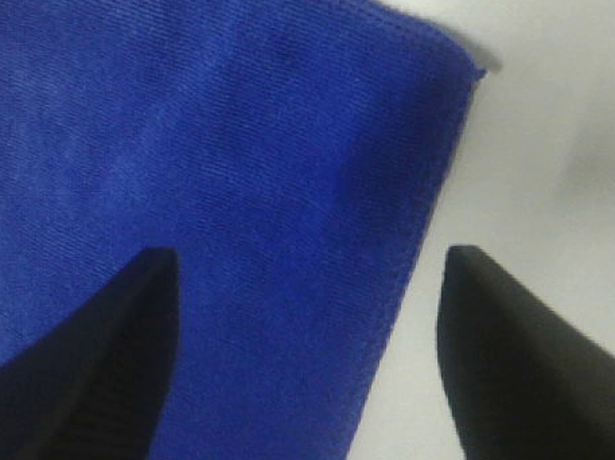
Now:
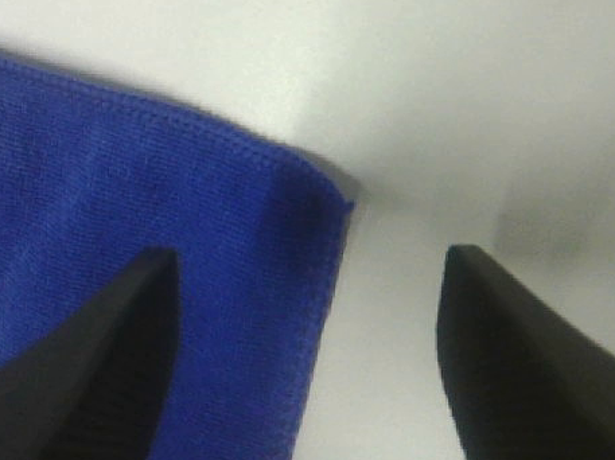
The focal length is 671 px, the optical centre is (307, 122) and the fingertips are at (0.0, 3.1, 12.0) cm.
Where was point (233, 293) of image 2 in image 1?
[357, 153]
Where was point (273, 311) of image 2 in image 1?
[395, 171]
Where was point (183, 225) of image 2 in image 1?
[312, 90]
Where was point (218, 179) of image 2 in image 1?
[350, 48]
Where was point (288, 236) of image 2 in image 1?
[416, 101]
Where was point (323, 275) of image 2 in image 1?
[446, 140]
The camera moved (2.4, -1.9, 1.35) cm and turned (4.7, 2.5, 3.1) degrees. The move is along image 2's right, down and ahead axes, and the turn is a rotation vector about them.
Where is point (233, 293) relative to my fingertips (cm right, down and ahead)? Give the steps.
Same point in image 1: (357, 153)
Lens distortion: small
With the camera's turn undone = (357, 153) rotated by (-4.7, -2.5, -3.1) degrees = (331, 206)
Parallax in x = 331 - 233 = 98 px
Pixels from centre = 331 - 307 = 24 px
Depth = (focal length * move right - pixels from centre * move ahead) / parallax = (671 * 2.4 - 24 * 1.35) / 98 = (1610.4 - 32.4) / 98 = 1578 / 98 = 16.1 cm
Right of the camera = (x - centre x) * depth / focal length = (233 - 307) * 16.1 / 671 = -1.8 cm
Down from the camera = (y - centre y) * depth / focal length = (293 - 122) * 16.1 / 671 = 4.1 cm
Offset = (right, down, depth) - fingertips = (-1.8, 4.1, 16.1) - (0.0, 3.1, 12.0) = (-1.8, 1.0, 4.1) cm
Between the fingers? no
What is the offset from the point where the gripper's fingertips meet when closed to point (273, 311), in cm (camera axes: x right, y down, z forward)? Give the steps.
Same point in image 1: (395, 171)
Lens distortion: small
With the camera's turn undone = (395, 171) rotated by (-4.7, -2.5, -3.1) degrees = (370, 222)
Parallax in x = 370 - 273 = 97 px
Pixels from centre = 370 - 307 = 63 px
Depth = (focal length * move right - pixels from centre * move ahead) / parallax = (671 * 2.4 - 63 * 1.35) / 97 = (1610.4 - 85.05) / 97 = 1525.35 / 97 = 15.7 cm
Right of the camera = (x - centre x) * depth / focal length = (273 - 307) * 15.7 / 671 = -0.8 cm
Down from the camera = (y - centre y) * depth / focal length = (311 - 122) * 15.7 / 671 = 4.4 cm
Offset = (right, down, depth) - fingertips = (-0.8, 4.4, 15.7) - (0.0, 3.1, 12.0) = (-0.8, 1.3, 3.7) cm
Between the fingers? no
